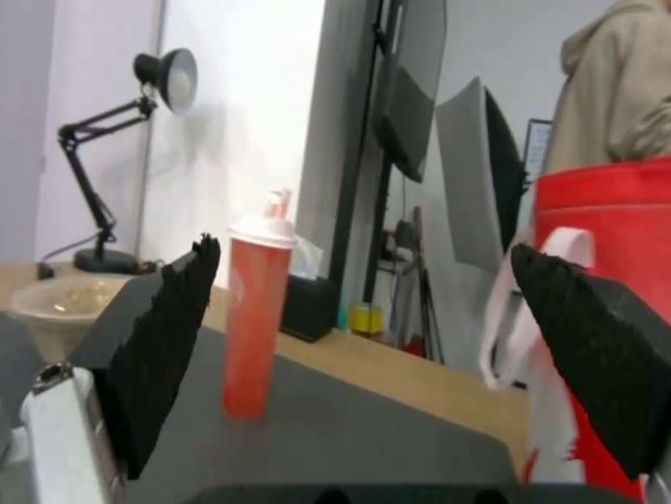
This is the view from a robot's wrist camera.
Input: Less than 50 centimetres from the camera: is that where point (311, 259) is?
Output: nope
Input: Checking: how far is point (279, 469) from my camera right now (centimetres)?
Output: 38.4
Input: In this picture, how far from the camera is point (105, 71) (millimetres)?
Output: 1112
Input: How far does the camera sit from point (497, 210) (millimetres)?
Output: 1690
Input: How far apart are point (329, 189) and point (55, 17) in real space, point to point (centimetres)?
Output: 100.2
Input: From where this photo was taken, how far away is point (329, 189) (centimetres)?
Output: 109.7
